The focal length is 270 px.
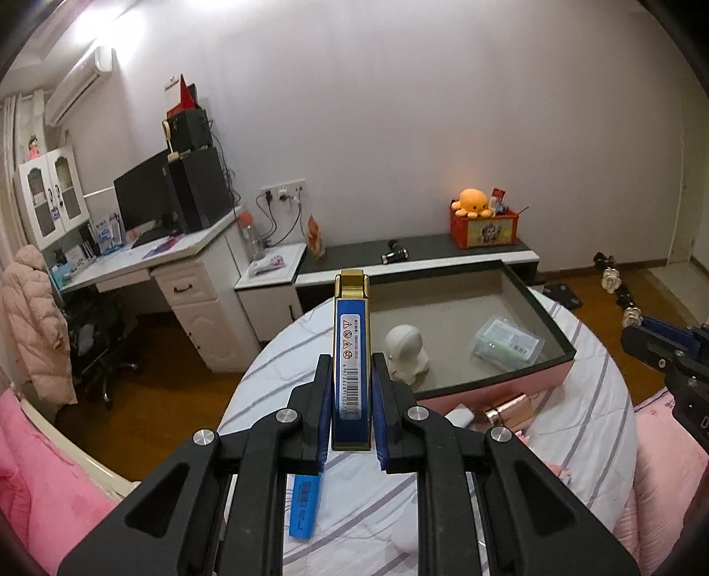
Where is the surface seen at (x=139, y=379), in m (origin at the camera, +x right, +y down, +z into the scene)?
(-1.368, 0.576, 1.344)

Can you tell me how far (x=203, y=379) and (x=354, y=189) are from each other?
1.305 meters

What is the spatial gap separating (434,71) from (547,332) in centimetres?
130.6

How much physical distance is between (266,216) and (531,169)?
1526mm

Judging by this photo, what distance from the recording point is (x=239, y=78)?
98.3 centimetres

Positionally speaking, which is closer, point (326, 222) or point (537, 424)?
point (537, 424)

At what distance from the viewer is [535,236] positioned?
4.542ft

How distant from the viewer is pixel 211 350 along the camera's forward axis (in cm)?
125.3

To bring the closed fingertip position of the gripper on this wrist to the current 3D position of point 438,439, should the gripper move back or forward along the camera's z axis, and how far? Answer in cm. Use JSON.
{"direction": "back", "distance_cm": 6.7}

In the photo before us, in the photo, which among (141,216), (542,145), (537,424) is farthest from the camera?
(141,216)

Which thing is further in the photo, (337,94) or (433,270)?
(337,94)

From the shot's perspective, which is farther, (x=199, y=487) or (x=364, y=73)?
(x=364, y=73)

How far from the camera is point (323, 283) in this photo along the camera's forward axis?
3.928 feet

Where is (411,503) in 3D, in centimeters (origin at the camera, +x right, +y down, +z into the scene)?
(6.0, 20.0, 19.5)

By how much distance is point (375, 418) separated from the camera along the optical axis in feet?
0.283

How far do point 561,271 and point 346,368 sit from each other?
2054 millimetres

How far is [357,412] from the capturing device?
97 mm

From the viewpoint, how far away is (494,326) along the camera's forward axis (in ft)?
1.063

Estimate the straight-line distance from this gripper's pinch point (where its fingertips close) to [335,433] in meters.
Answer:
0.041

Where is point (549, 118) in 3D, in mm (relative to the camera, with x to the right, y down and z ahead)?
(1132, -969, 976)

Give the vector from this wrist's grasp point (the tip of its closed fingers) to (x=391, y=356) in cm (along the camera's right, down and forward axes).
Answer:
(5.0, 3.9, 16.8)

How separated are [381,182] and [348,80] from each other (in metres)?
0.555

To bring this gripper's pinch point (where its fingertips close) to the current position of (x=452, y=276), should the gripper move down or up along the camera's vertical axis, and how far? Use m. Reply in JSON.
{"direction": "up", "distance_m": 0.060}

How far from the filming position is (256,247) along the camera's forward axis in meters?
1.382

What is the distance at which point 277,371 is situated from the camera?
371mm

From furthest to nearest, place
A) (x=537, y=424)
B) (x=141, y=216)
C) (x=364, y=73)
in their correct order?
(x=141, y=216)
(x=364, y=73)
(x=537, y=424)

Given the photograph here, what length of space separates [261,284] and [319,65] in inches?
43.18
